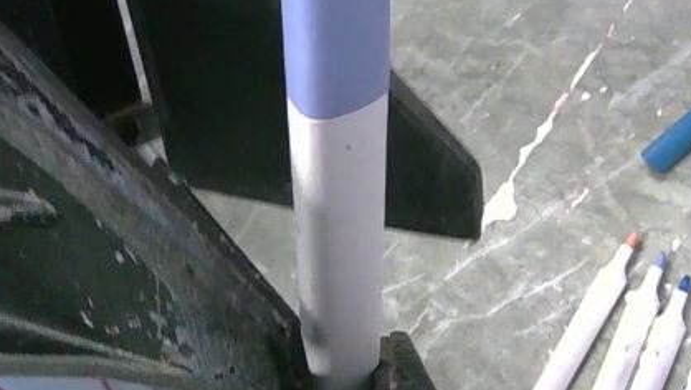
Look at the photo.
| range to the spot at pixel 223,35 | 13.7 cm |
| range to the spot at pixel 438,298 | 36.7 cm |
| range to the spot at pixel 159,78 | 15.2 cm |
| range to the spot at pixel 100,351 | 10.2 cm |
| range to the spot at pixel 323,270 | 9.7 cm |
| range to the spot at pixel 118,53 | 16.3 cm |
